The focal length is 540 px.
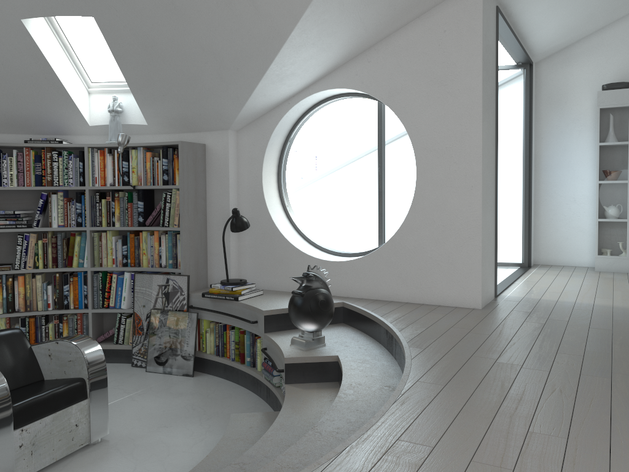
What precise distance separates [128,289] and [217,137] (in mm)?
1654

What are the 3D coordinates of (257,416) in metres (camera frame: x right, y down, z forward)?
(-0.36, 1.23, 3.42)

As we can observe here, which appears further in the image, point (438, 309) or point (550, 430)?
point (438, 309)

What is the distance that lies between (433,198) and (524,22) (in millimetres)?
2224

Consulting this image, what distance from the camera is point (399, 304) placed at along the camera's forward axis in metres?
4.29

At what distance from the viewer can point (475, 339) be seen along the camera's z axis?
3230mm

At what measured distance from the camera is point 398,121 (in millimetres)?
52017

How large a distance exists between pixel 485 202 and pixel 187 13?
2.60 metres

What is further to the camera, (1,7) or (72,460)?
(1,7)

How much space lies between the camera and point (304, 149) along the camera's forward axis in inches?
1424

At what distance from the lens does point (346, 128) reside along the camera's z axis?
36.1 m

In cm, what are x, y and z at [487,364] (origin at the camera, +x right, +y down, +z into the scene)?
(87, 73, 275)

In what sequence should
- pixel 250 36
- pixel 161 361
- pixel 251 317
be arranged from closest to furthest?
pixel 250 36, pixel 251 317, pixel 161 361

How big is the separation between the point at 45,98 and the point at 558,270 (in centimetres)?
560

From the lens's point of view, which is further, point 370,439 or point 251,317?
point 251,317

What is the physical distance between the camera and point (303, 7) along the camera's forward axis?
352 cm

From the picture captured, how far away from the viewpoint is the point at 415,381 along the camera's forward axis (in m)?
2.50

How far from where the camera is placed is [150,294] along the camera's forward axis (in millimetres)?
4964

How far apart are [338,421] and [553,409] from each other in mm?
915

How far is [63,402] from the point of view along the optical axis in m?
3.20

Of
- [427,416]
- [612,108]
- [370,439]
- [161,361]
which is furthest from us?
[612,108]

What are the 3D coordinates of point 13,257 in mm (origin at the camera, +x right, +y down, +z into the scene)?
(-2873, 359, 5202)

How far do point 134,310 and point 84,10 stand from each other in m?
2.58
